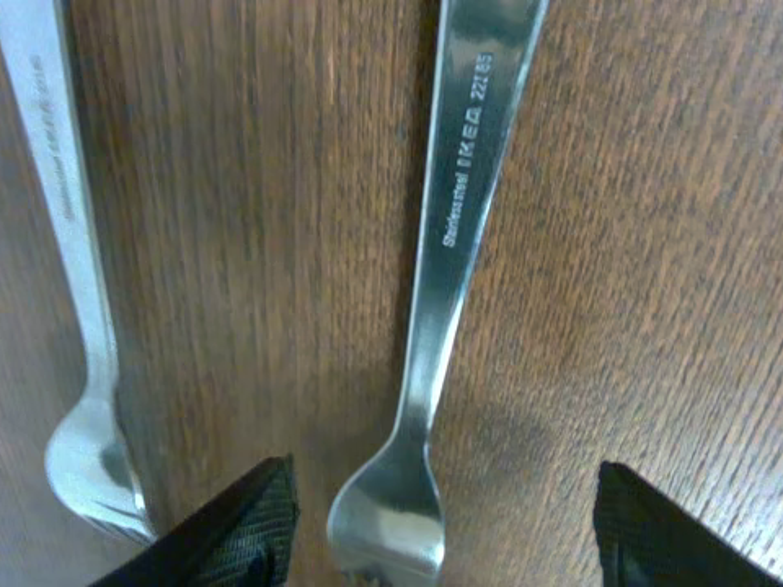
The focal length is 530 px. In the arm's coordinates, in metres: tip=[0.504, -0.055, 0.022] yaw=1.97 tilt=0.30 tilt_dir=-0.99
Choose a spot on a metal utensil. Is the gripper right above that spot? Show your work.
Metal utensil: at (385, 529)
Going straight down, the gripper lands at: (470, 409)
Offset right in the picture ~ -0.015 m
Offset up in the picture ~ -0.025 m
Picture right, in the arm's axes = (cos(yaw), sin(yaw)) = (cos(1.97), sin(1.97)) = (-0.389, 0.921)
Picture up, in the arm's axes = (-sin(yaw), cos(yaw)) = (-0.921, -0.389)
Move = offset right * picture right + offset up * picture up = -0.015 * (-0.389, 0.921) + (-0.025) * (-0.921, -0.389) = (0.029, -0.004) m
Goal = tip + move = (0.504, -0.055) + (0.029, -0.004) = (0.533, -0.059) m
Length of the move = sqrt(0.029**2 + (-0.004)**2) = 0.029 m
Lined up (within 0.02 m)? 0.029 >= 0.02, so no
